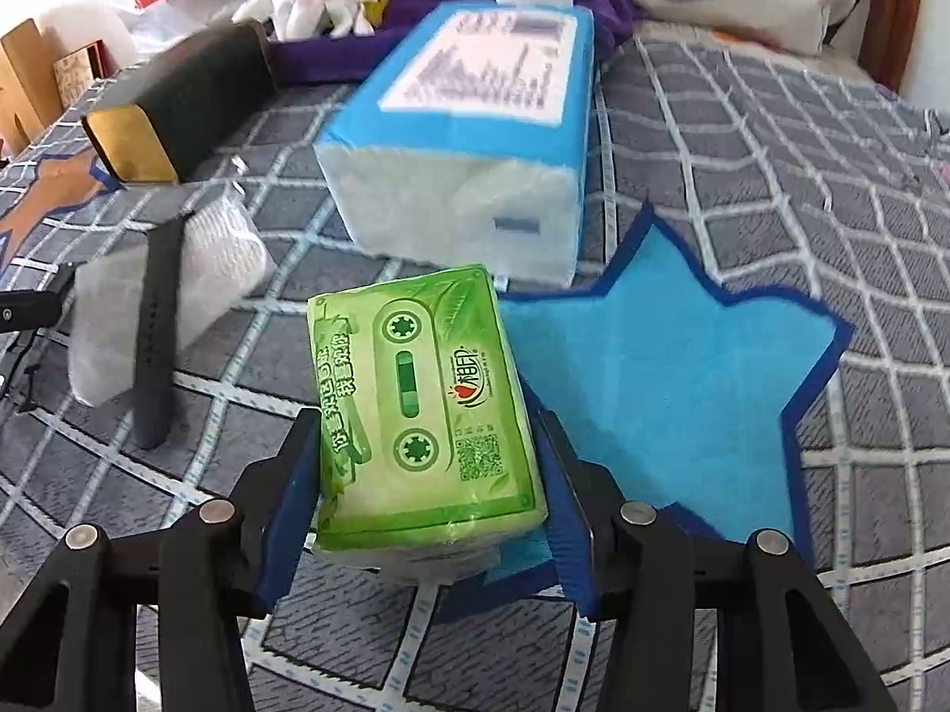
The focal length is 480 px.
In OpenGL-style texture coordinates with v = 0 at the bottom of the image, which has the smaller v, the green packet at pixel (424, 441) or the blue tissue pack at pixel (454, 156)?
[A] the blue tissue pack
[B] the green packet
[B]

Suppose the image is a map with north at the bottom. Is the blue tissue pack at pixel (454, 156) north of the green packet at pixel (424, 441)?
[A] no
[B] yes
[A]

